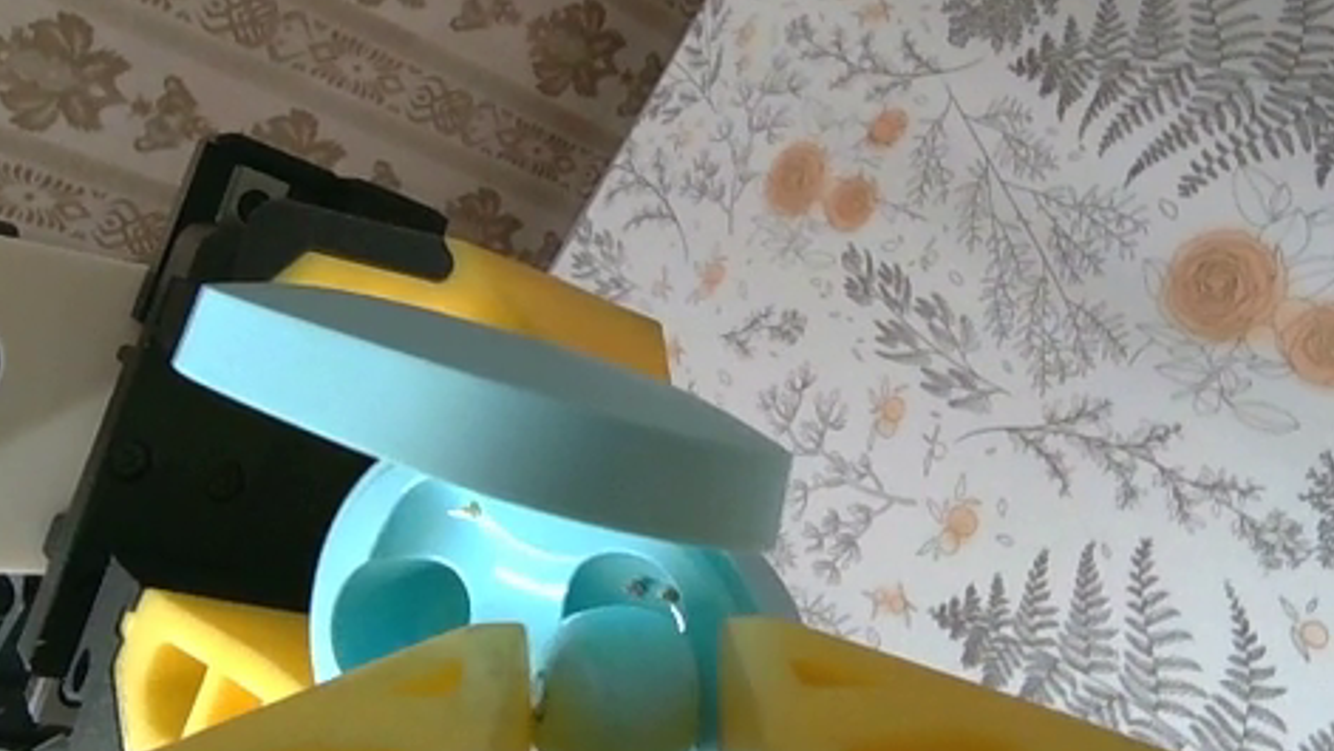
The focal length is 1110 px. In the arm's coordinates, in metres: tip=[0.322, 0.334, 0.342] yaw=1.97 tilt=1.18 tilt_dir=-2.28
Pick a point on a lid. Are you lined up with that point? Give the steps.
Lid: at (511, 418)
Going straight down, the gripper lands at: (625, 670)
Offset right in the image ≈ 0.016 m, ignoring height (the point only appears left of the landing spot because of the viewpoint)
Offset up in the image ≈ 0.012 m
Image right, in the arm's axes = (cos(yaw), sin(yaw)) = (cos(1.97), sin(1.97)) = (-0.389, 0.921)
Image up, in the arm's axes = (-sin(yaw), cos(yaw)) = (-0.921, -0.389)
Move = offset right × image right + offset up × image up = 0.016 × (-0.389, 0.921) + 0.012 × (-0.921, -0.389) = (-0.017, 0.010) m
New position = tip + move = (0.322, 0.334) + (-0.017, 0.010) = (0.305, 0.344) m
Length of the move = √((-0.017)² + 0.010²) = 0.01972 m
Lined up (within 0.02 m)? 0.01972 < 0.02, so yes
